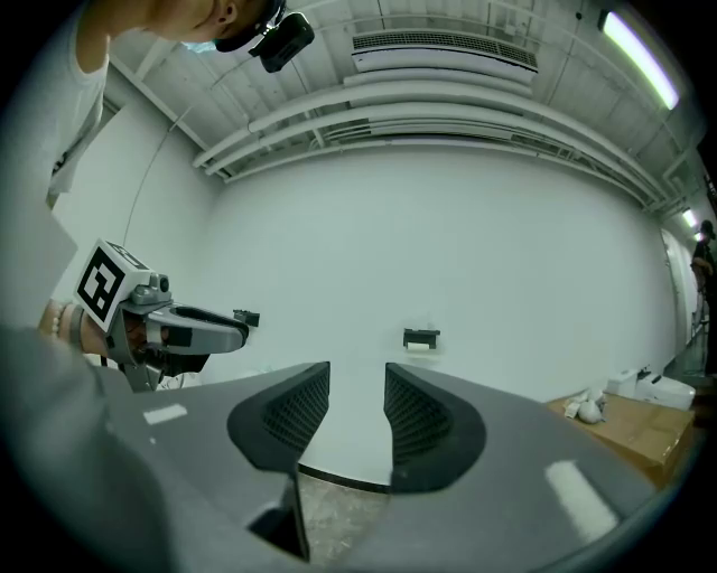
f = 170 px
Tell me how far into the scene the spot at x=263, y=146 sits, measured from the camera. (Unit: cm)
120.8 cm.

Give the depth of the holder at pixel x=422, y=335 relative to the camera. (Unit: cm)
76.3 cm.

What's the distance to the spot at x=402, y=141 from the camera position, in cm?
112.9 cm.

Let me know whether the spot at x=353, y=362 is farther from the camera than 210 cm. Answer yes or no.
No.

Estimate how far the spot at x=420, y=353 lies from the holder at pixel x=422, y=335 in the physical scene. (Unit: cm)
10.7 cm.

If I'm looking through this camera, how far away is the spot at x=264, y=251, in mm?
1220 mm.

